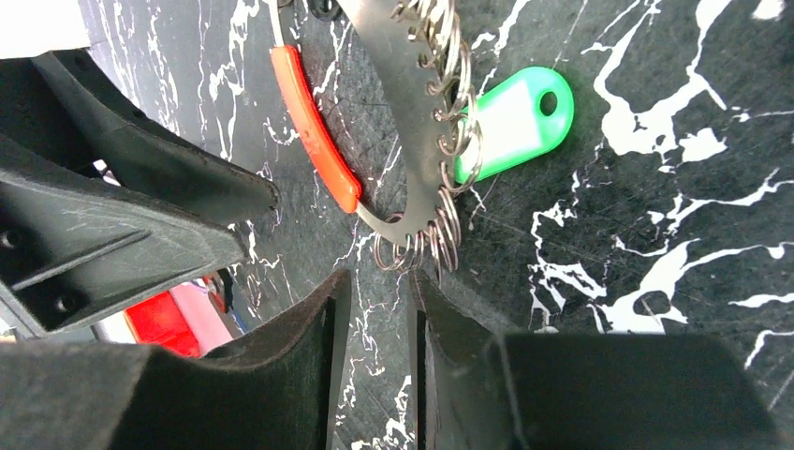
Q1. What's the grasp width for the green key tag? (Unit: centimeters)
A1. roughly 2.6 cm

